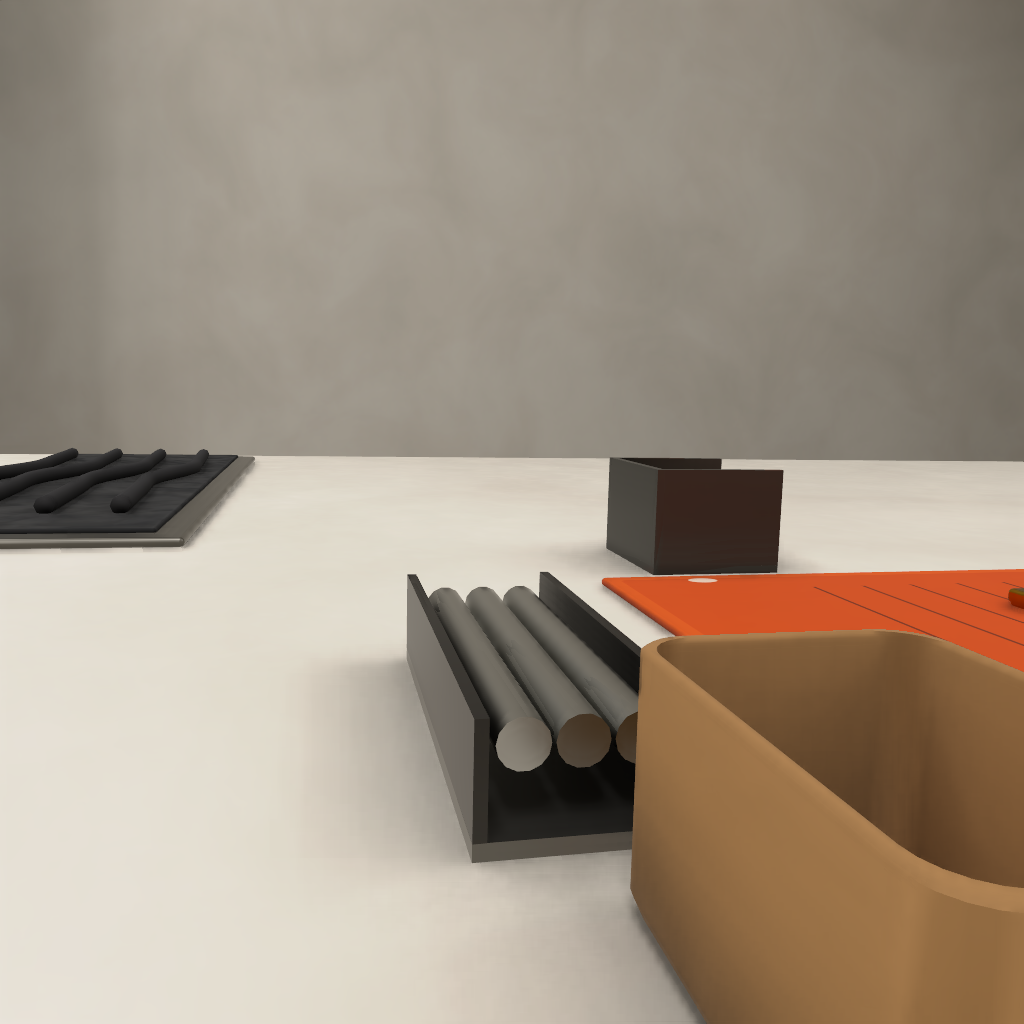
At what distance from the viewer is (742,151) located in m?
2.92

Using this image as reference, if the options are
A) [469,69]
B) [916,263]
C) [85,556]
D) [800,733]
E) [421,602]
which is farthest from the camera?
[916,263]

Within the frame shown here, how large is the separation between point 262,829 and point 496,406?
270.8cm

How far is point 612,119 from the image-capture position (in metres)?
2.82

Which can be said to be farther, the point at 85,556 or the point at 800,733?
the point at 85,556

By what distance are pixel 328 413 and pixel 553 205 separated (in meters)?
0.95

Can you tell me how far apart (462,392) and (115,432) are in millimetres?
1028

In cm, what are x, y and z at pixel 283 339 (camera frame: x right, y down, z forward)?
(-68.1, -51.4, 271.3)

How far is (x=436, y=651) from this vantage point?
0.24m

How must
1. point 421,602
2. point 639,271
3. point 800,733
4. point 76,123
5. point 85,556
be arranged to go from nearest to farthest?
point 800,733
point 421,602
point 85,556
point 76,123
point 639,271

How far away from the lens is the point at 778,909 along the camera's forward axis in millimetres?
111

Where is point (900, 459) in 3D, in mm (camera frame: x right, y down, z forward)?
(1362, -184, 3192)

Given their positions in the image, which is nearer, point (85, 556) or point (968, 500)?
point (85, 556)

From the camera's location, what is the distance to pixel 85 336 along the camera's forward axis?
2.60 metres

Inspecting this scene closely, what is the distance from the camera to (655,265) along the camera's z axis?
9.566 feet

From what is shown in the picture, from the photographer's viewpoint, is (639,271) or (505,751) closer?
(505,751)

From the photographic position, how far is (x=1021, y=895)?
8.2 cm

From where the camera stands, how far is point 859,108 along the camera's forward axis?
298.5 centimetres

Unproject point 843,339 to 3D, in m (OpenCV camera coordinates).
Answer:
(1.123, -0.584, 3.085)

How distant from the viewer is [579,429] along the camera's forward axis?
2.94 metres

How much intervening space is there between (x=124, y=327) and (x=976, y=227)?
9.169ft

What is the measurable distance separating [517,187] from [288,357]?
87.1 centimetres

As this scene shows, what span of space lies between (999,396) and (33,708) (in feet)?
11.64
